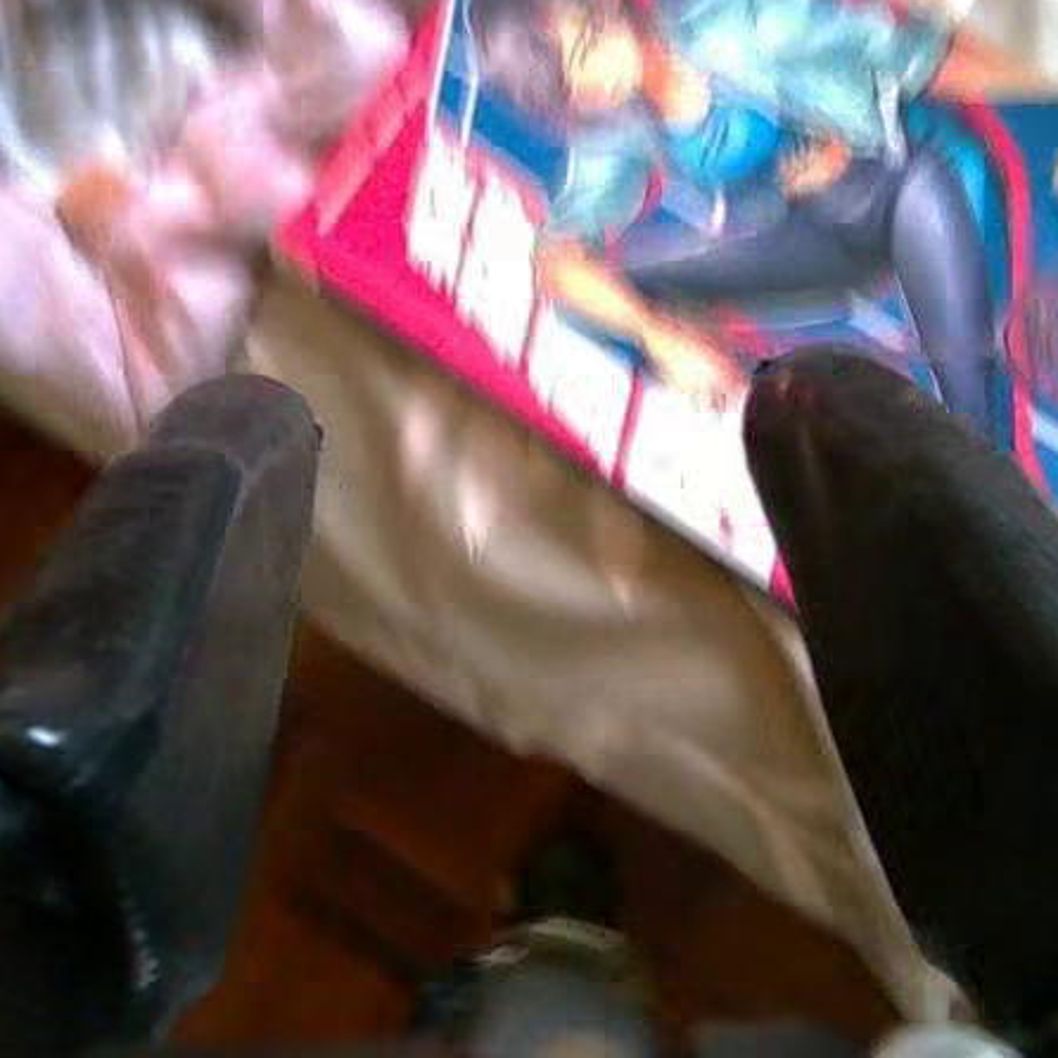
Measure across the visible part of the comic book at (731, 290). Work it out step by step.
Actual size ≈ 18.1 cm
Edges: (604, 478), (924, 7)
Apparent size = √((924 − 604)² + (478 − 7)²) = 569 px
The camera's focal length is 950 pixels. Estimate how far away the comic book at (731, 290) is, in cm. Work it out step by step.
Distance = focal length × actual size ÷ apparent size = 950 × 18.1 ÷ 569 = 30.2 cm
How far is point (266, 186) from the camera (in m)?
0.281
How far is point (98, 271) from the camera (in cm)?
27.1
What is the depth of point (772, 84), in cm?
28.6
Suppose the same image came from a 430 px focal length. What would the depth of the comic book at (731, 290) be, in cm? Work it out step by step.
Distance = focal length × actual size ÷ apparent size = 430 × 18.1 ÷ 569 = 13.7 cm
